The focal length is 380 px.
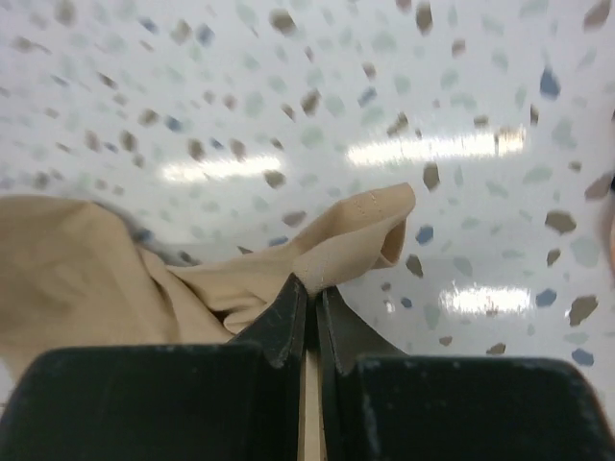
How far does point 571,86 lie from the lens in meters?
0.265

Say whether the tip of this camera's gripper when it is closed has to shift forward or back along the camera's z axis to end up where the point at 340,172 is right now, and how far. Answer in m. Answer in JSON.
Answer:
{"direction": "forward", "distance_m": 0.159}

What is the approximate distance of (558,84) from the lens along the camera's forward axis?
266mm

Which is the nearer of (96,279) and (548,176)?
(548,176)

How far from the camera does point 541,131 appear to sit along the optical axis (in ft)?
0.891

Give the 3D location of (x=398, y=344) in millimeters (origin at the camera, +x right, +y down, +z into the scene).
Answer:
(68, 89, 309)

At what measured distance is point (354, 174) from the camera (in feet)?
1.003

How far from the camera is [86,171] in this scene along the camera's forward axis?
36.6 centimetres

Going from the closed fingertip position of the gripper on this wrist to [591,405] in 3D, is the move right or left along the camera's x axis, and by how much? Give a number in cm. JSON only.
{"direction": "right", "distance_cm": 2.4}

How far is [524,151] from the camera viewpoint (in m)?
0.275

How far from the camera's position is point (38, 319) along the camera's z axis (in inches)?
13.50

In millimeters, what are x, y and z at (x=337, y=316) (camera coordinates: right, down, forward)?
(6, 21, 97)

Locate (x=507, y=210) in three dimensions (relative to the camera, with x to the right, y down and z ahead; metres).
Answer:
(0.144, -0.019, 0.281)

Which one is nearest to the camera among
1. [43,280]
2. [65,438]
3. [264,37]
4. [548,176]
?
[65,438]

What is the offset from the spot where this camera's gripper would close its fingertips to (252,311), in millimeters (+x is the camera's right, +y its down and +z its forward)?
(-47, 40, 139)

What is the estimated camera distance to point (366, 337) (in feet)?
0.278

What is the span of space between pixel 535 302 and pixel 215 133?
29.3cm

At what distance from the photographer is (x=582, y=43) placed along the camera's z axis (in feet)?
0.856

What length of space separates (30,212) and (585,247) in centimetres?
45.3

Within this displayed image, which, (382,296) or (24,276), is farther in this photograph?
(24,276)

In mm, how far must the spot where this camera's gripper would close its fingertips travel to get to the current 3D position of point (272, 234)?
182

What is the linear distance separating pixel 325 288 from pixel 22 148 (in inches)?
16.20

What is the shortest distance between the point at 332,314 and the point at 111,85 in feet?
1.174

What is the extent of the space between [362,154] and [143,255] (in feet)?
0.690

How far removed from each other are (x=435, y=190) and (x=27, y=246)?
13.99 inches

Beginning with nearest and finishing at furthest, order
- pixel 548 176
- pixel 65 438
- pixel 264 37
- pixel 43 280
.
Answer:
pixel 65 438
pixel 548 176
pixel 264 37
pixel 43 280

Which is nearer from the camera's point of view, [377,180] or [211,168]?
[377,180]
